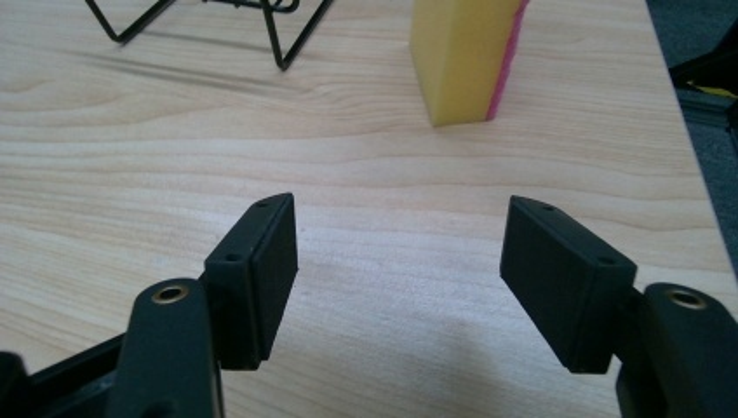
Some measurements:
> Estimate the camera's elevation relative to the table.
Roughly 12.6 centimetres
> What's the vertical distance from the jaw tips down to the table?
Roughly 3.0 centimetres
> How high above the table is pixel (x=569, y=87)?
Roughly 0.0 centimetres
